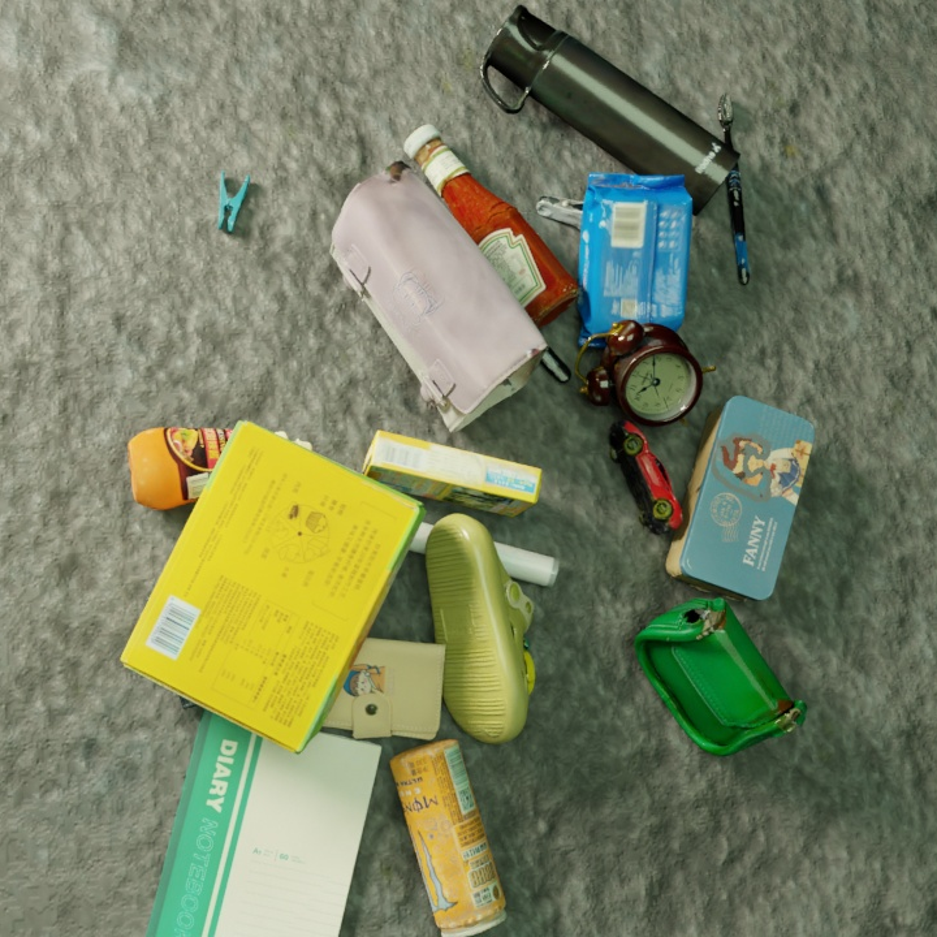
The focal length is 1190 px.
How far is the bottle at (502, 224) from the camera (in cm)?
105.7
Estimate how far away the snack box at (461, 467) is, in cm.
99.4
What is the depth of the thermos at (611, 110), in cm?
109.1
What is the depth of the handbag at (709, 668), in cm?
98.4
